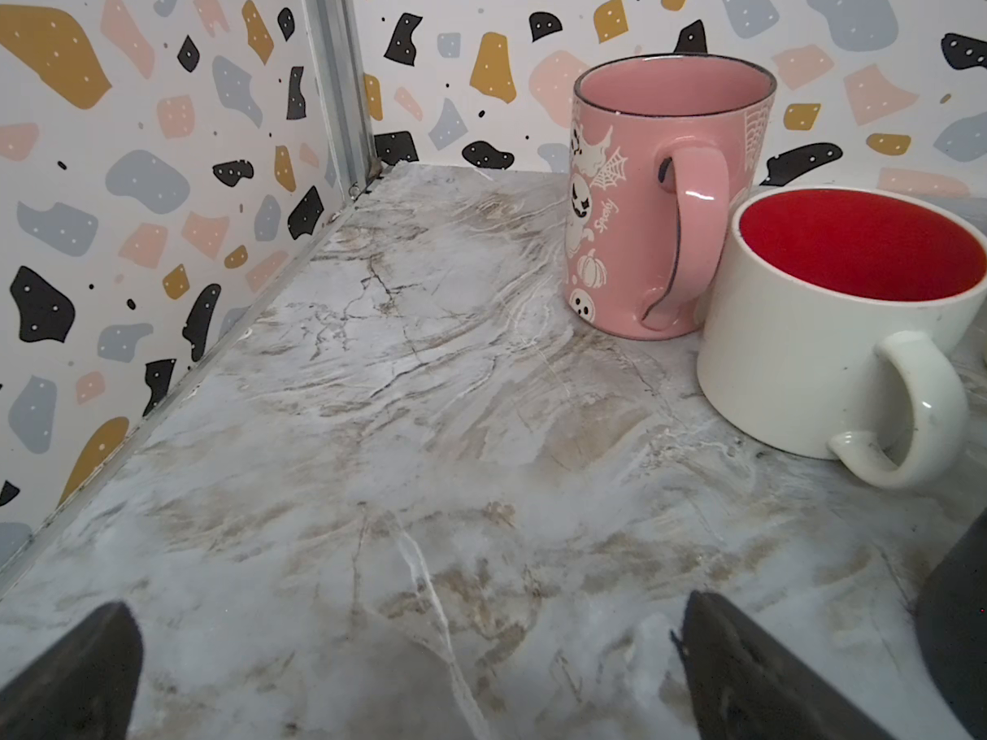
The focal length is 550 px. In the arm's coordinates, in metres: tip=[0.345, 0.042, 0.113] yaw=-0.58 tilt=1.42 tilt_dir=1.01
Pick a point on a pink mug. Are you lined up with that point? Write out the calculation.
Pink mug: pixel (660, 190)
Going straight down, the gripper lands: below the picture
Gap right in the picture ≈ 0.105 m
Gap up in the picture ≈ 0.173 m
Picture right, in the arm's axes = (cos(yaw), sin(yaw)) = (cos(-0.58), sin(-0.58)) = (0.836, -0.548)
Picture up, in the arm's axes = (-sin(yaw), cos(yaw)) = (0.548, 0.836)
Move = gap right * picture right + gap up * picture up = 0.105 * (0.836, -0.548) + 0.173 * (0.548, 0.836) = (0.183, 0.087) m
Target = tip + move = (0.345, 0.042) + (0.183, 0.087) = (0.528, 0.129) m
Length of the move = sqrt(0.183^2 + 0.087^2) = 0.203 m
Lined up (within 0.02 m)? 0.203 >= 0.02, so no
